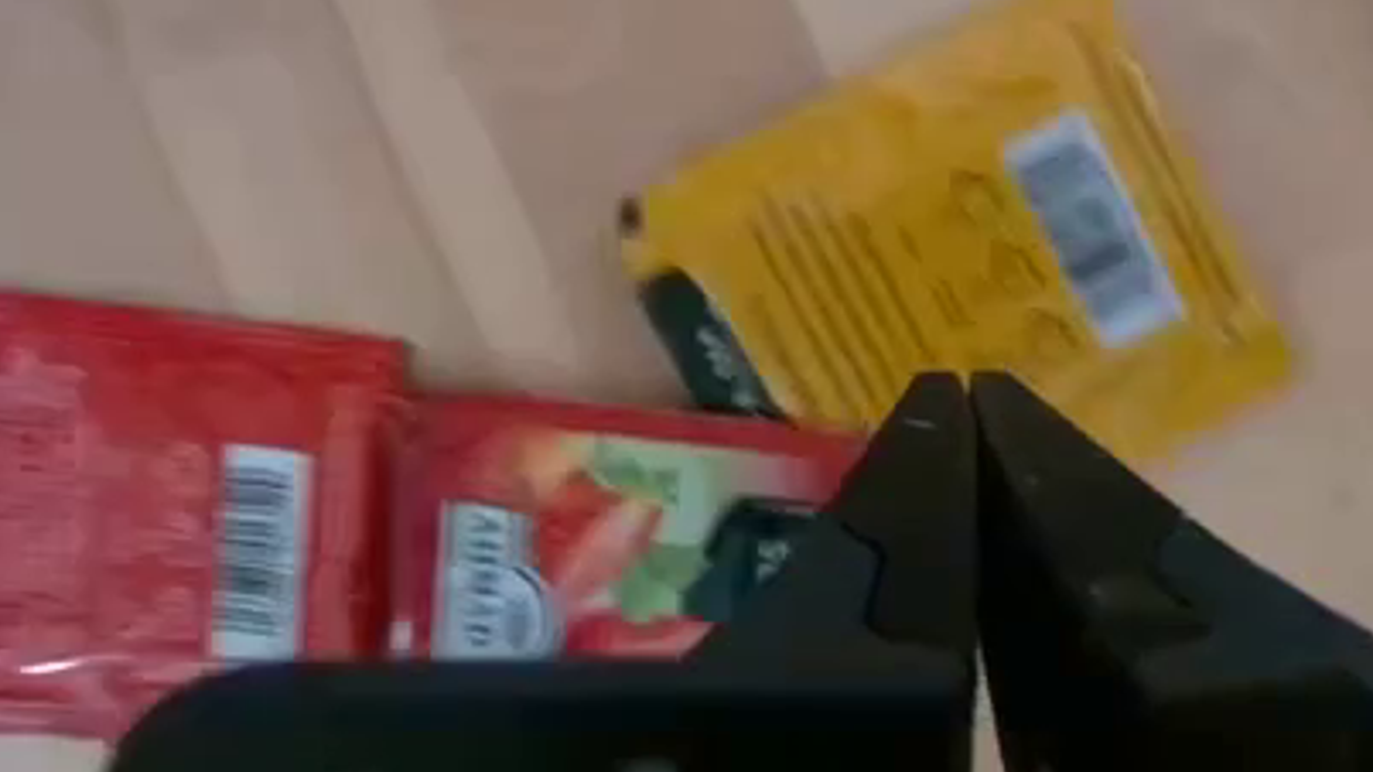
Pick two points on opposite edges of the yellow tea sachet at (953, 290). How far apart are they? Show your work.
Real span ≈ 7.0 cm
Endpoints: (735, 406), (1198, 162)
Span in the image = √((1198 - 735)² + (406 - 162)²) = 523 px
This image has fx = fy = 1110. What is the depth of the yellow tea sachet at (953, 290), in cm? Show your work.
Depth = focal length · real span / span in the image = 1110 · 7.0 / 523 = 14.9 cm
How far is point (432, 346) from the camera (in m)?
0.161
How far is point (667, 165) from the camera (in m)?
0.155
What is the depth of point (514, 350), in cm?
16.0
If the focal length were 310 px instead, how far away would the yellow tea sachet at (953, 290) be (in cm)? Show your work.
Depth = focal length · real span / span in the image = 310 · 7.0 / 523 = 4.1 cm
